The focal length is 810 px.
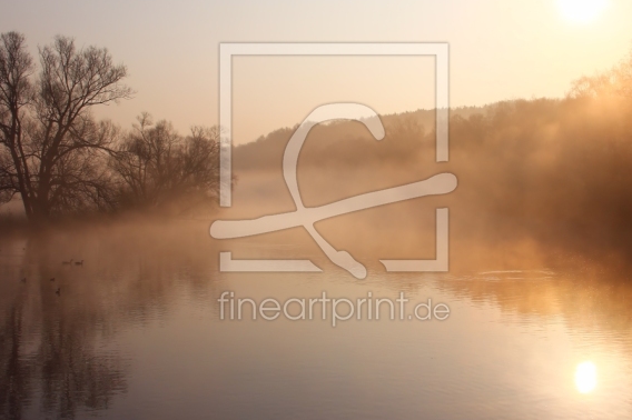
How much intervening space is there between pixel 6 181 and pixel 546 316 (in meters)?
28.6

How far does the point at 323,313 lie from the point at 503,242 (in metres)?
20.8

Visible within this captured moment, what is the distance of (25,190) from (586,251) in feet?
87.6

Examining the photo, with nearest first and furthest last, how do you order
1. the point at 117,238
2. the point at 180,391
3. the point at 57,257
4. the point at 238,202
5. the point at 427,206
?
the point at 180,391 → the point at 57,257 → the point at 117,238 → the point at 427,206 → the point at 238,202

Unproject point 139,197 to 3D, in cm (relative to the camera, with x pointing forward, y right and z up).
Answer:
(5713, -1239, 91)

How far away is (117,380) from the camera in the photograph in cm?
1394

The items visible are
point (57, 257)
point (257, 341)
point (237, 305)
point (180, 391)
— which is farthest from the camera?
point (57, 257)

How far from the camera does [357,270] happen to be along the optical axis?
92.6ft

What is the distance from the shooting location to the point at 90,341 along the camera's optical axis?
55.7 feet

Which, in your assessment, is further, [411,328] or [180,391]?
[411,328]

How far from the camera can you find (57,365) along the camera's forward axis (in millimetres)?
14886

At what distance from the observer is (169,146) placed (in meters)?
63.3

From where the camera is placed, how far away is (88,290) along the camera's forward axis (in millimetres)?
24750

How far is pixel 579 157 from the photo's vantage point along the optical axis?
46505mm

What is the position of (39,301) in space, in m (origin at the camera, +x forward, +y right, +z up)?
(22.41, -7.57, -2.51)

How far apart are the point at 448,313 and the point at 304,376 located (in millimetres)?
6740

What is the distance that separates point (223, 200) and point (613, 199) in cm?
3091

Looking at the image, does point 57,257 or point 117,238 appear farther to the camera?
point 117,238

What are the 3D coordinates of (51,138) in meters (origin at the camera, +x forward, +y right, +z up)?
(41.08, -13.35, 3.63)

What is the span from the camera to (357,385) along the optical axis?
1366 cm

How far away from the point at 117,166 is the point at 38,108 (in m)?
5.06

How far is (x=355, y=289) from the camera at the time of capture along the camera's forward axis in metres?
24.1
